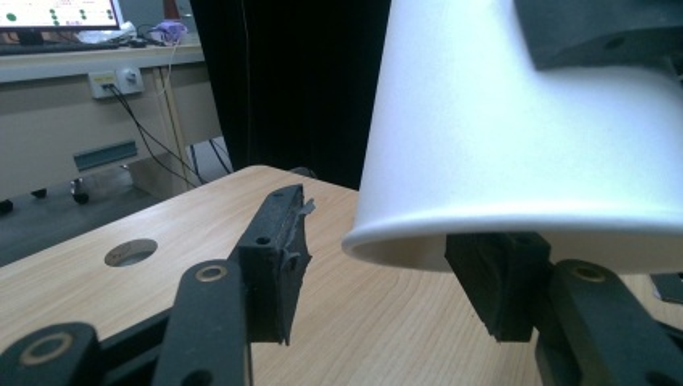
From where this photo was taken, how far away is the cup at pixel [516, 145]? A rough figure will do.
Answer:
5 cm
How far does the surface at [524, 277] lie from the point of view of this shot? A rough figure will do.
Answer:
9 cm
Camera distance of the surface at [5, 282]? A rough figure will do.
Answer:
33 cm
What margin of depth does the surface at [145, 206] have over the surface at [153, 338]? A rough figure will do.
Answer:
159 cm
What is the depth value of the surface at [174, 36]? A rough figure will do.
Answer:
155 cm
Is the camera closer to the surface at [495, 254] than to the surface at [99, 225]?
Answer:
yes
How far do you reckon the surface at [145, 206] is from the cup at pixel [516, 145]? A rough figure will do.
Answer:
189 cm
